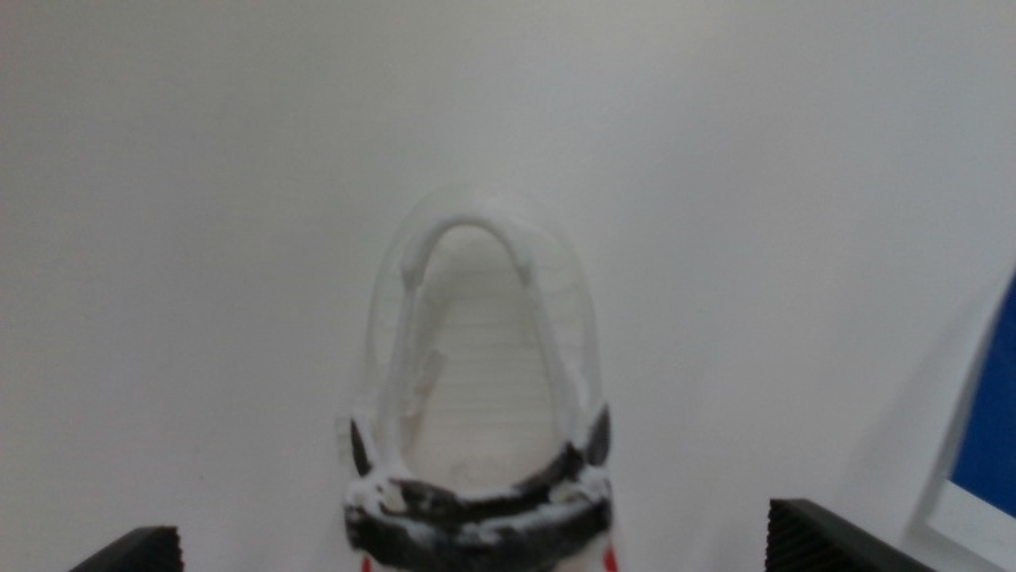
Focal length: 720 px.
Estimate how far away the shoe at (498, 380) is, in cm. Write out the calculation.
True span ≈ 5.4 cm
Endpoints: (359, 385), (598, 377)
Span in pixels = sqrt((598 - 359)^2 + (385 - 377)^2) = 239 px
Distance = focal length * true span / span in pixels = 720 * 5.4 / 239 = 16.3 cm
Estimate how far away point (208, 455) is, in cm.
16.7
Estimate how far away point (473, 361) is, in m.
0.16
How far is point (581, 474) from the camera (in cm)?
15.8
